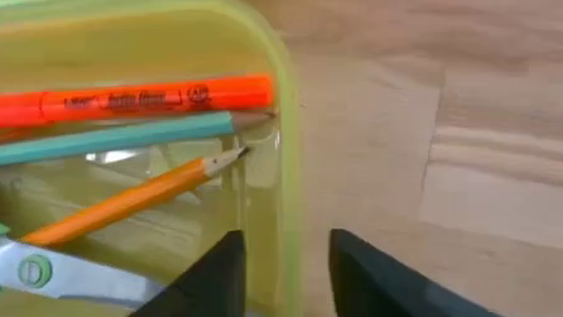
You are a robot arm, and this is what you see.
Were the wooden pencil at x=126, y=198 moved across to the gripper's other side, would it appear left of the gripper in the image?
1. yes
2. no
Answer: 2
If you faced the camera, which of your ears, right or left, would be farther from the green pencil at x=70, y=148?
1. right
2. left
Answer: 2
Suppose the image were accidentally flipped left-to-right. On which side of centre would the wooden pencil at x=126, y=198 then be, left or right?
1. right
2. left
Answer: 1
To tow the green pencil at x=70, y=148 further from the centre of the photo, which side of it should the rope be tied to, right or left?
1. right
2. left
Answer: 2
